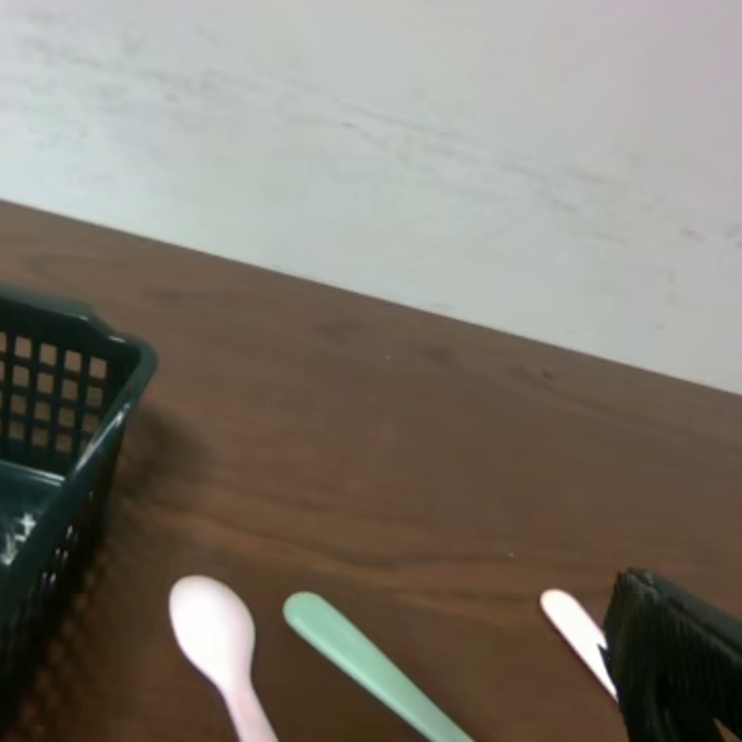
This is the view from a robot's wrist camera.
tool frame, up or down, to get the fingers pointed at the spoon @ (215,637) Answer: Shift down.
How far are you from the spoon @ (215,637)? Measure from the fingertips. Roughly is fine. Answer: Close to 0.20 m.
